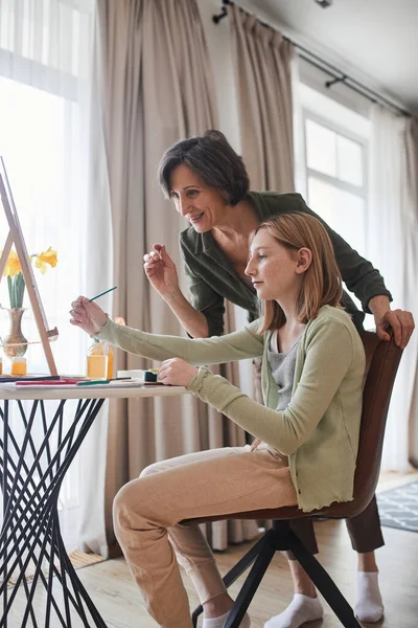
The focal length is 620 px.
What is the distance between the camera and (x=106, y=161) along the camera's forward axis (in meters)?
2.61

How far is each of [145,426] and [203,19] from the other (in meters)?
2.15

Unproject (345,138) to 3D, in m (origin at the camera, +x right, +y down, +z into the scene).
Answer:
(1.02, -1.31, 4.66)

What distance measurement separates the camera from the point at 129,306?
264cm

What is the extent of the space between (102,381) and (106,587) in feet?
3.73

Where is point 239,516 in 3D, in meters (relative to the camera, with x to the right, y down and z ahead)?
(0.06, 0.42, 1.30)

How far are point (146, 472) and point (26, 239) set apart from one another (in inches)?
51.0

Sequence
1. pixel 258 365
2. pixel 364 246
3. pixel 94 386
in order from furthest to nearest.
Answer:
pixel 364 246 > pixel 258 365 > pixel 94 386

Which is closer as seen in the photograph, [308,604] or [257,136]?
[308,604]

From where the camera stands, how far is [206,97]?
9.96ft

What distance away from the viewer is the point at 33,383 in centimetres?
121

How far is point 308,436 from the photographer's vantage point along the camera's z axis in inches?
50.3

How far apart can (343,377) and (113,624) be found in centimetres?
107

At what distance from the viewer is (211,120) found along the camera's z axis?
10.0ft

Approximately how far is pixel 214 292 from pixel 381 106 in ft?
11.1

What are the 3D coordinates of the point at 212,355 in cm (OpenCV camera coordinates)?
(1, 11, 161)

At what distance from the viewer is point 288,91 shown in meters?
3.64

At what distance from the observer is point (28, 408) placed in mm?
2328

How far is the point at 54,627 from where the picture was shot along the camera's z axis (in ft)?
5.90

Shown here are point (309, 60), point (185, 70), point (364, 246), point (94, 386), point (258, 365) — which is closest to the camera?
point (94, 386)

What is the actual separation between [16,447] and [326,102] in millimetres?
3612

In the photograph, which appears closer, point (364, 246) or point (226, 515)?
point (226, 515)
